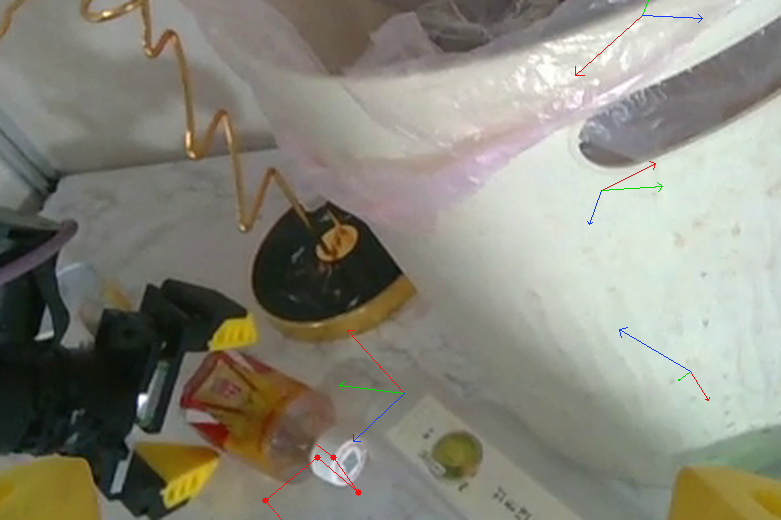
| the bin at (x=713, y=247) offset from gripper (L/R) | right: 4.5 inches |
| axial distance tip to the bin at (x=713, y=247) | 7.0 inches |
